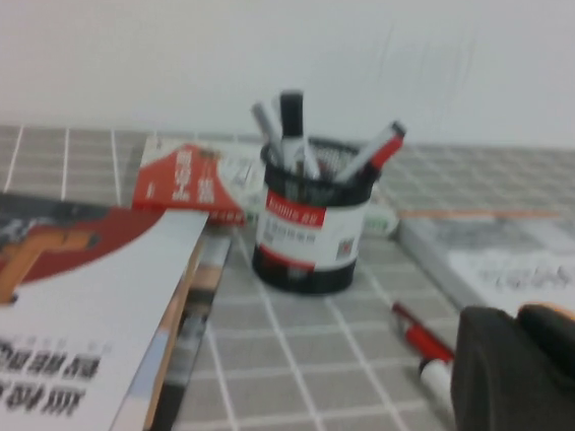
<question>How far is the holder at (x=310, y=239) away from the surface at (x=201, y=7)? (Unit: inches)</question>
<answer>14.6 inches</answer>
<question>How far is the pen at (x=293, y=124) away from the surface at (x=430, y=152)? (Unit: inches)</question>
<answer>16.1 inches</answer>
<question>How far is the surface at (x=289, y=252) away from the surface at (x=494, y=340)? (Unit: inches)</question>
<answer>14.3 inches</answer>
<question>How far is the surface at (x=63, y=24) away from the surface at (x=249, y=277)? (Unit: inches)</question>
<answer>15.2 inches</answer>
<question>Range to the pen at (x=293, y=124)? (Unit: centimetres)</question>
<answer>43.3 centimetres</answer>
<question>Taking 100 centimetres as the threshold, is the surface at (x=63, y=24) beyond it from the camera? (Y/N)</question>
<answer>N</answer>
